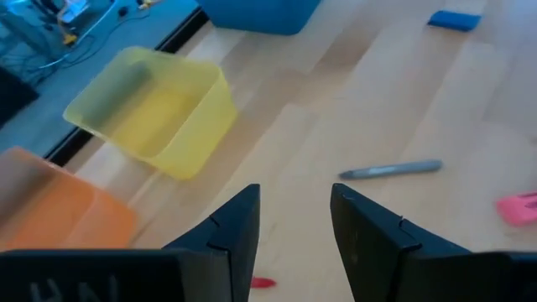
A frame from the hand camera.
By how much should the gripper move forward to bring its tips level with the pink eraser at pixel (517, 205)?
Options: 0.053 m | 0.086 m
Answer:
0.086 m
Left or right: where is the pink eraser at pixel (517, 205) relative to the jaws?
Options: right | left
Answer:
right
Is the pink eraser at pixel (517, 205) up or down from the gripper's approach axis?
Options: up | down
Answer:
down
